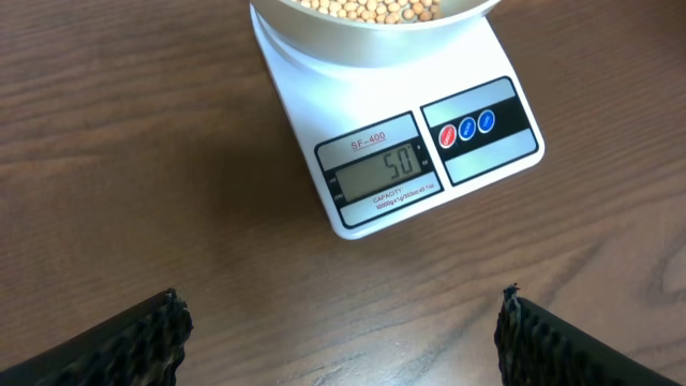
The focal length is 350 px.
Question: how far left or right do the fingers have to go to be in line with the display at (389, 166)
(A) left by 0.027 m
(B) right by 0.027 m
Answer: (B) right by 0.027 m

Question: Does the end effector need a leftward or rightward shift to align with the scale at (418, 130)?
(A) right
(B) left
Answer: (A) right

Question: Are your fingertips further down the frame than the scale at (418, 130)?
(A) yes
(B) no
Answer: (A) yes

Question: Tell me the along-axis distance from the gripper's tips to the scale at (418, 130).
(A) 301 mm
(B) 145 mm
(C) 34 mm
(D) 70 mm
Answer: (B) 145 mm

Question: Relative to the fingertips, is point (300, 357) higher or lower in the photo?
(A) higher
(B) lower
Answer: (B) lower

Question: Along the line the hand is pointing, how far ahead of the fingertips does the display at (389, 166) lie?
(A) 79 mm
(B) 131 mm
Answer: (B) 131 mm

